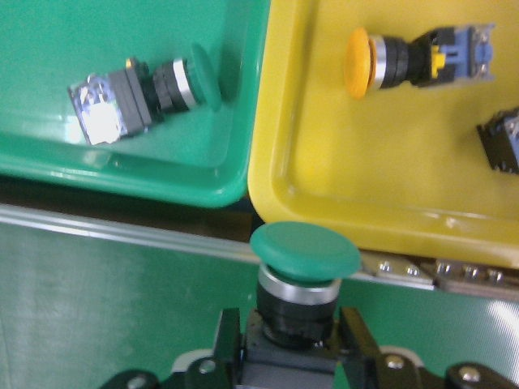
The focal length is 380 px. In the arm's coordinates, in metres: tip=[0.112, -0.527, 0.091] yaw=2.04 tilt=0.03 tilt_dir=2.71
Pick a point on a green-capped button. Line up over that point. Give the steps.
Green-capped button: pixel (306, 253)
Spot straight below the gripper: (288, 330)
Error right in the picture ≈ 0.005 m
Error up in the picture ≈ 0.039 m
Picture right, in the arm's axes = (cos(yaw), sin(yaw)) = (cos(2.04), sin(2.04)) = (-0.452, 0.892)
Picture up, in the arm's axes = (-sin(yaw), cos(yaw)) = (-0.892, -0.452)
Move = error right × picture right + error up × picture up = 0.005 × (-0.452, 0.892) + 0.039 × (-0.892, -0.452) = (-0.037, -0.013) m
Goal = tip + move = (0.112, -0.527) + (-0.037, -0.013) = (0.075, -0.540) m
Distance to move = √((-0.037)² + (-0.013)²) = 0.039 m
Lined up before moving (within 0.02 m)? 0.039 ≥ 0.02, so no
